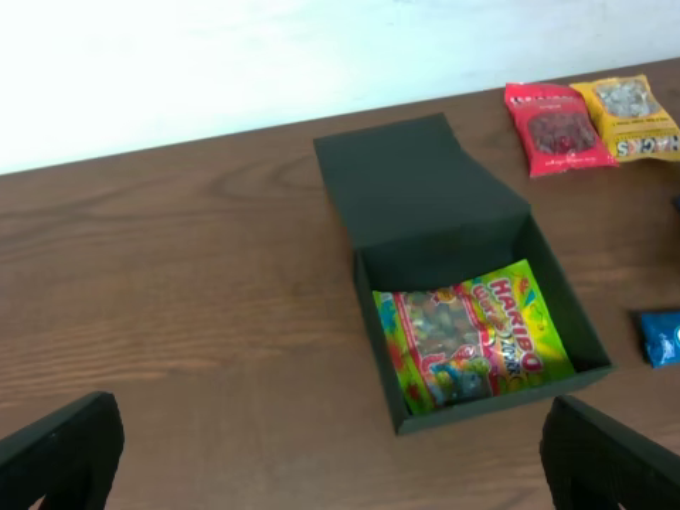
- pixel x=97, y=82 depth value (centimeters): 60.8
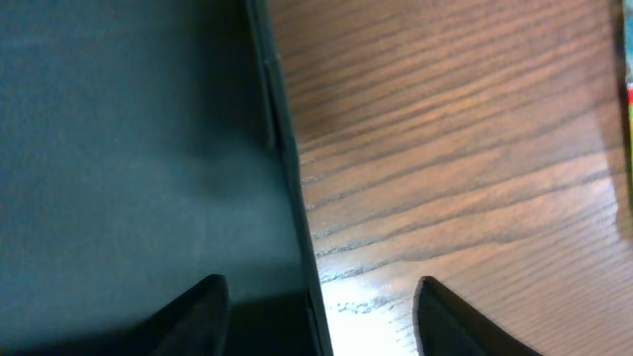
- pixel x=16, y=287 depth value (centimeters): 14.2
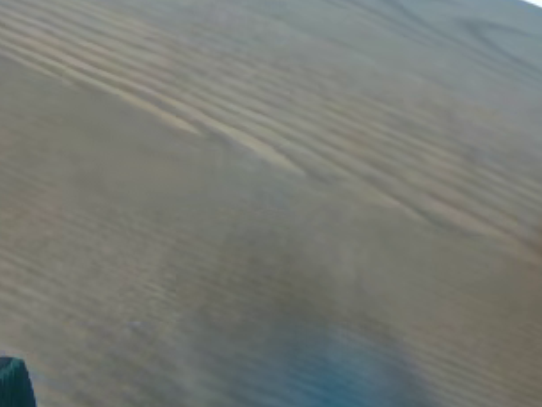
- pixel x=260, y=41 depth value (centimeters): 39.9
